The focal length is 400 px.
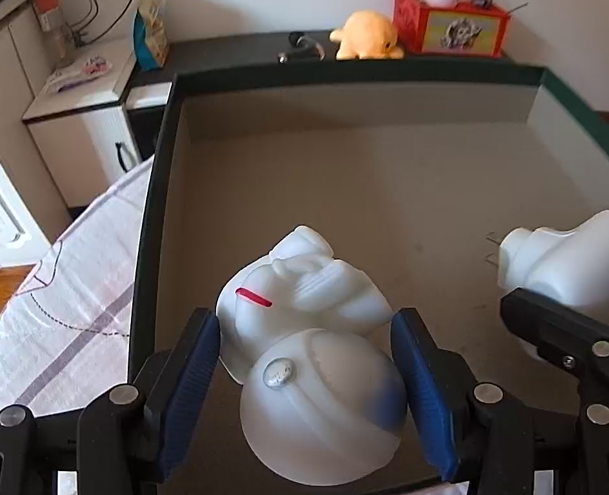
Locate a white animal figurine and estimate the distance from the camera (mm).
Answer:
(311, 351), 92 mm

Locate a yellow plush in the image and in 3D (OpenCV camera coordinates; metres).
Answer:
[368,35], at (0.167, -0.541, 0.908)

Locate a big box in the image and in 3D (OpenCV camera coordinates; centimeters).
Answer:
(159, 205), at (-6.5, -1.8, 16.8)

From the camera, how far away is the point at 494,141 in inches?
10.83

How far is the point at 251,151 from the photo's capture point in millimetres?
258

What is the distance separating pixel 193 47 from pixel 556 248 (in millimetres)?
1171

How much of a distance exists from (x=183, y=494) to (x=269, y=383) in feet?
0.304

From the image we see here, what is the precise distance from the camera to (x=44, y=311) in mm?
183

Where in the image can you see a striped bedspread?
[52, 293]

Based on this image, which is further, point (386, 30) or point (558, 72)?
point (558, 72)

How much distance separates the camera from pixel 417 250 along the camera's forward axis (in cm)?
21.1

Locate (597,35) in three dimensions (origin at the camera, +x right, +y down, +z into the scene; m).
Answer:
(1.309, -0.900, 1.209)

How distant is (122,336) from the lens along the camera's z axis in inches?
7.05

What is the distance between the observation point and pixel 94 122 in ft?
2.820

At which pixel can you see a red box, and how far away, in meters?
(450, 22), 0.967 meters

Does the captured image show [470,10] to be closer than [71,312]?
No

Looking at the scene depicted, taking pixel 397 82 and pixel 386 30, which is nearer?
pixel 397 82

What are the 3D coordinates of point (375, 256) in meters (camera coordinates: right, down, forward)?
(0.038, 0.005, 0.208)

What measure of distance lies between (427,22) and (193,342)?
115.4cm

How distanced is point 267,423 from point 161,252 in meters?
0.101

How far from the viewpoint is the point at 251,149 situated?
10.20 inches

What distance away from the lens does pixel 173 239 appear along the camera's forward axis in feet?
0.603
